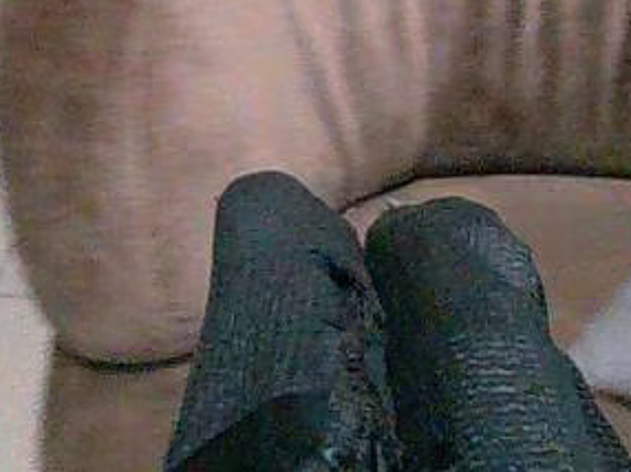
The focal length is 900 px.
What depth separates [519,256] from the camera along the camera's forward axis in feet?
0.270

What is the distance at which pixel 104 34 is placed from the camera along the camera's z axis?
0.452 meters

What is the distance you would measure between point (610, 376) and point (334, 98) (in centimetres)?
24.2

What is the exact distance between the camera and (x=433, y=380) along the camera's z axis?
0.216 ft

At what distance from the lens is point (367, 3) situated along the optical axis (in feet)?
1.920

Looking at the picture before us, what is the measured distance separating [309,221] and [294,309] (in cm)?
1.6

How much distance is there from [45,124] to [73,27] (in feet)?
0.171

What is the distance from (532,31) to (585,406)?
23.93 inches

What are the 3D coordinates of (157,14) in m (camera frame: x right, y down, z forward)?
(-0.083, -0.117, 0.462)

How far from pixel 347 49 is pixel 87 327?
0.241m

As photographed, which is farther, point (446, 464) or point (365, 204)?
point (365, 204)

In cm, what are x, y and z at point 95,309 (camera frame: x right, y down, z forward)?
(-12.4, 4.1, 51.3)

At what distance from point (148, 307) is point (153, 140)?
0.103 m

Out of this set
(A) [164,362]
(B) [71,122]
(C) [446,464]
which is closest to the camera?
(C) [446,464]

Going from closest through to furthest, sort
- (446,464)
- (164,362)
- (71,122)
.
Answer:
(446,464) < (71,122) < (164,362)

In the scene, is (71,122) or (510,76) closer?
(71,122)

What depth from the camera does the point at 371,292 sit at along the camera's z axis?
77mm

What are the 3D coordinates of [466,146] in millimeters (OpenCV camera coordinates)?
(117, -70, 695)

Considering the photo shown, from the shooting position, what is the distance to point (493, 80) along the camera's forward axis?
0.655 metres

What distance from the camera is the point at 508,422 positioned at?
6.2 centimetres

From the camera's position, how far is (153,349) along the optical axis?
0.550 metres

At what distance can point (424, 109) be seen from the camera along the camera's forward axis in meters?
0.658
